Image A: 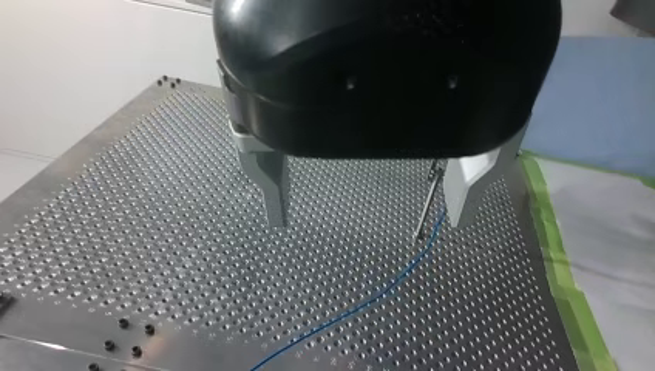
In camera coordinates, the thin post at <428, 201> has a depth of 27.5 inches.
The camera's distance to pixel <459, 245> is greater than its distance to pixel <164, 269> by 5.4 inches.
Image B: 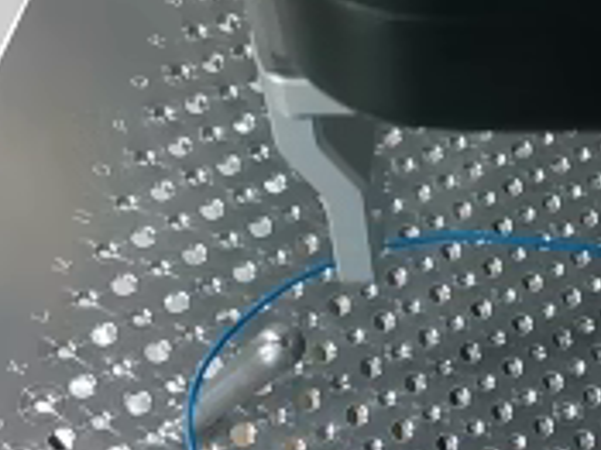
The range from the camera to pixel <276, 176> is 17.2 inches.
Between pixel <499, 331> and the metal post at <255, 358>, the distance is 8.0 inches.
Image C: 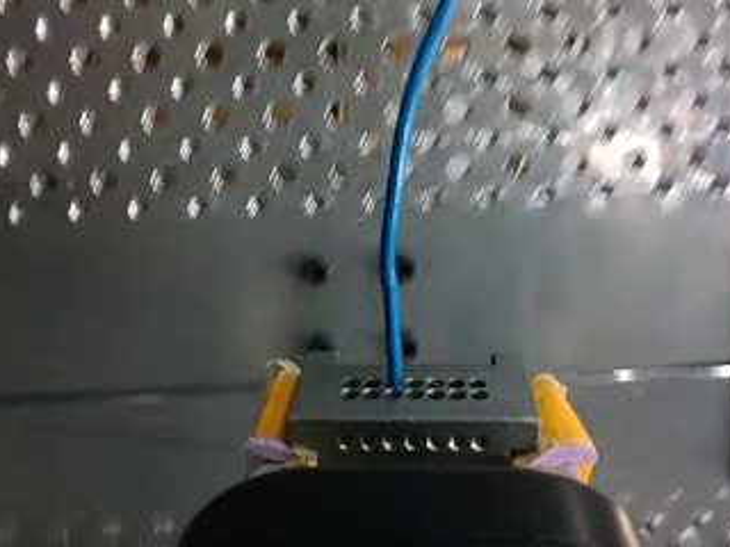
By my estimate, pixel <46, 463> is 10.3 inches from the camera.
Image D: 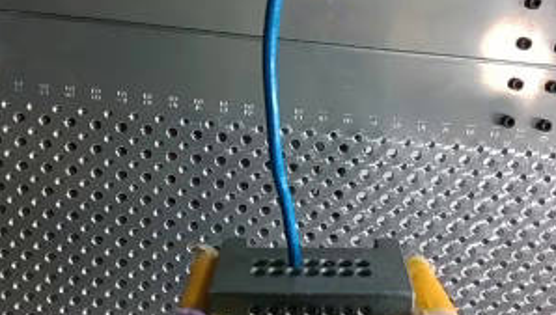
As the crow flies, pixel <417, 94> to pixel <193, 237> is 8.7 inches.
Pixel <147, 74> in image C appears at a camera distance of 9.0 inches.
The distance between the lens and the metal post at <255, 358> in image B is 10.3 inches.
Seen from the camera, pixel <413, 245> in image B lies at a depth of 17.3 inches.
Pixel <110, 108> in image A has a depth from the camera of 65.5 inches.
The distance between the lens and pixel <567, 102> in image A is 49.1 inches.
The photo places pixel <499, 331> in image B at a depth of 17.3 inches.
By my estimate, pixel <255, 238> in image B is 16.8 inches from the camera.
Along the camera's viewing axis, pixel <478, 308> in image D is 19.3 inches out.
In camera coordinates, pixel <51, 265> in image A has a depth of 22.7 inches.
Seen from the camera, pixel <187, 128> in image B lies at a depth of 17.0 inches.
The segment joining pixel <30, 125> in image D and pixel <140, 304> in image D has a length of 7.0 inches.
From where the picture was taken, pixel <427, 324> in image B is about 17.1 inches away.
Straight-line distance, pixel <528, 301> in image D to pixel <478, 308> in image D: 1.8 inches.
